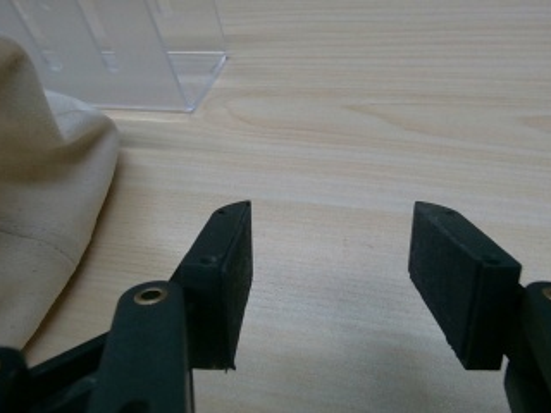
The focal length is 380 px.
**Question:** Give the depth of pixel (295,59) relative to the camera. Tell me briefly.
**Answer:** Estimated at 23.7 cm.

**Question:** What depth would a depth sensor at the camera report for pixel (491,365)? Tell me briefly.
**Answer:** Depth: 6.9 cm.

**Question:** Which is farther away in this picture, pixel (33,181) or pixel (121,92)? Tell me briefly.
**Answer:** I think pixel (121,92).

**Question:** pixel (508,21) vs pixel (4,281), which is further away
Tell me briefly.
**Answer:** Pixel (508,21) is further.

